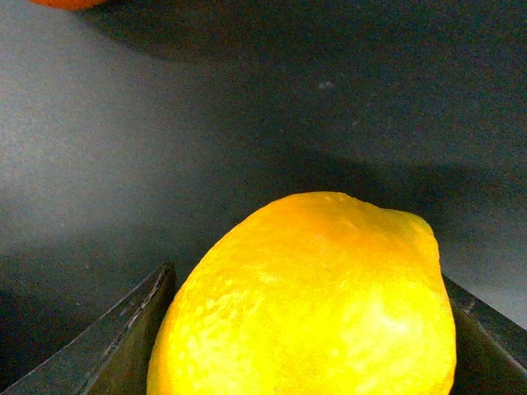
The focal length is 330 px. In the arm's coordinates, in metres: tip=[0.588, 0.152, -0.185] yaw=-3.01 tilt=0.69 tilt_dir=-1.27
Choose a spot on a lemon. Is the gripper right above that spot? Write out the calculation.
Lemon: at (305, 305)
Going straight down, the gripper lands at: (289, 274)
Offset right in the image ≈ 0.006 m
Offset up in the image ≈ -0.003 m
Image right, in the arm's axes = (cos(yaw), sin(yaw)) = (cos(-3.01), sin(-3.01)) = (-0.991, -0.131)
Image up, in the arm's axes = (-sin(yaw), cos(yaw)) = (0.131, -0.991)
Move = offset right × image right + offset up × image up = 0.006 × (-0.991, -0.131) + (-0.003) × (0.131, -0.991) = (-0.006, 0.002) m
Target = tip + move = (0.588, 0.152) + (-0.006, 0.002) = (0.582, 0.154) m
Length of the move = √((-0.006)² + 0.002²) = 0.006 m
Lined up (within 0.02 m)? 0.006 < 0.02, so yes
